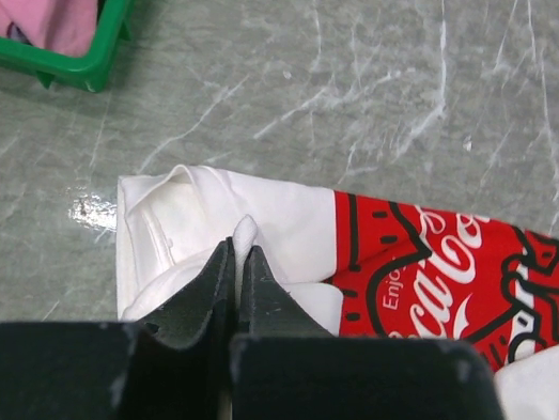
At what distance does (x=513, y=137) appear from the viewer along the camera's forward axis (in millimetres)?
400

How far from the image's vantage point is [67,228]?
1.002ft

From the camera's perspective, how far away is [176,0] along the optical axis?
0.359 meters

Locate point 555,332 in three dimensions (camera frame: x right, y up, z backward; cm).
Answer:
(23.3, -10.4, -36.4)

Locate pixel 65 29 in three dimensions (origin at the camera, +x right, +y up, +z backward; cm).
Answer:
(-16.1, 13.6, -30.4)

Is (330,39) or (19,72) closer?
(19,72)

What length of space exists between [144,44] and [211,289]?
30.8 cm

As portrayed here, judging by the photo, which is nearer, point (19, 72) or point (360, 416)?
point (360, 416)

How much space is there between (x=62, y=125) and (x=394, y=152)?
277 millimetres

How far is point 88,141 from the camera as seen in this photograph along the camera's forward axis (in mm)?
320

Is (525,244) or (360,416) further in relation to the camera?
(525,244)

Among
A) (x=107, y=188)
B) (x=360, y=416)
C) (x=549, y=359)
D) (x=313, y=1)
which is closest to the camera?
(x=360, y=416)

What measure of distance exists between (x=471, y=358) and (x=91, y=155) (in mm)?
332

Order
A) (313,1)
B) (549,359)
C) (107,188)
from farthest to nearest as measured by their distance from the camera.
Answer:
1. (313,1)
2. (549,359)
3. (107,188)

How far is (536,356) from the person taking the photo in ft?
1.144

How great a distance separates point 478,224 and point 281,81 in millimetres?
205

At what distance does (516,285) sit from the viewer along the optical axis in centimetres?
36.5

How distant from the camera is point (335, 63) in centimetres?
37.7

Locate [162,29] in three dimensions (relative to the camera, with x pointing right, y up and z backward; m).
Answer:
(-0.100, 0.155, -0.351)

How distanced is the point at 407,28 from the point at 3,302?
41.5 centimetres

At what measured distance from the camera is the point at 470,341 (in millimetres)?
344

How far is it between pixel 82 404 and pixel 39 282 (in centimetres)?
31.1

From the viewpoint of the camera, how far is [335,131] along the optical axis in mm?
364
